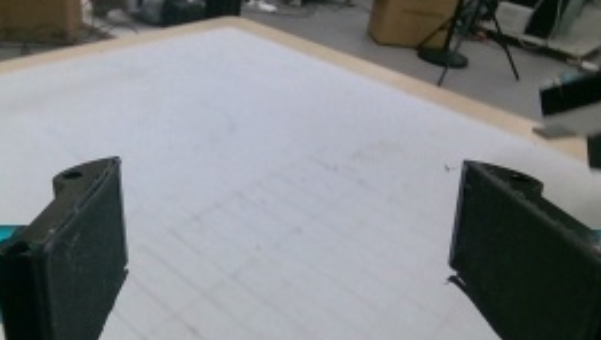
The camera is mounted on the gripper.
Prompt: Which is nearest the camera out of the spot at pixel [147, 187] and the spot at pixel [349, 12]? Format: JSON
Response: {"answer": "spot at pixel [147, 187]"}

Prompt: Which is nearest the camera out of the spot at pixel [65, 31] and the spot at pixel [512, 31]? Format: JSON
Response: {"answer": "spot at pixel [65, 31]"}

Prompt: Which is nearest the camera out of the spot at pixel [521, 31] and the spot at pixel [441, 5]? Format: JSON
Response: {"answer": "spot at pixel [441, 5]"}

